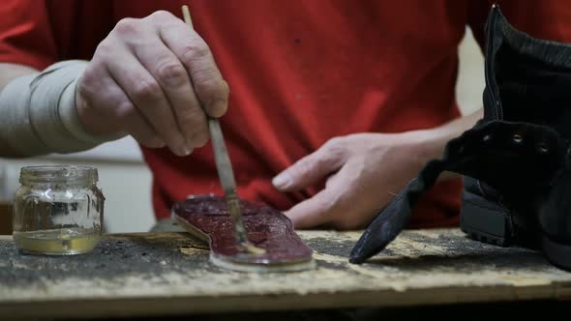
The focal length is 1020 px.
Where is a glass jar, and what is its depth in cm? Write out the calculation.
Position in the image: (57, 210)
Endpoints: (28, 252), (87, 167)
Span in pixels = sqrt((87 - 28)^2 + (252 - 167)^2) = 103 px
Real span ≈ 9.8 cm
Depth = focal length * real span / span in pixels = 1020 * 9.8 / 103 = 97.0 cm
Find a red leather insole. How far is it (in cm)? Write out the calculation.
Position in the image: (255, 225)
Endpoints: (172, 207), (311, 253)
Span in pixels = sqrt((311 - 172)^2 + (253 - 207)^2) = 146 px
Real span ≈ 14.2 cm
Depth = focal length * real span / span in pixels = 1020 * 14.2 / 146 = 99.2 cm
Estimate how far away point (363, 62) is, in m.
1.285
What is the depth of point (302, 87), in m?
1.274
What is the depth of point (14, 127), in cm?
112.8
